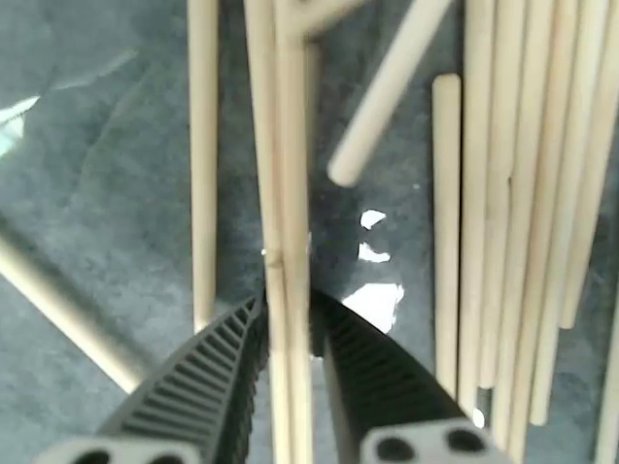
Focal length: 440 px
From where the camera is, is the spot at (61, 347) the more distant one compared to the spot at (378, 339)? True or false?
true
Estimate depth: the spot at (416, 344).
about 15.6 cm
how far away is the spot at (393, 113) from the camera in this shot
about 11.5 cm
Need the closer of the spot at (608, 17) and the spot at (562, 240) to the camera.
the spot at (608, 17)
the spot at (167, 135) further than 30 cm from cam
True or false?
false
Say how far the spot at (562, 240) is from the spot at (61, 347).
about 15.9 cm
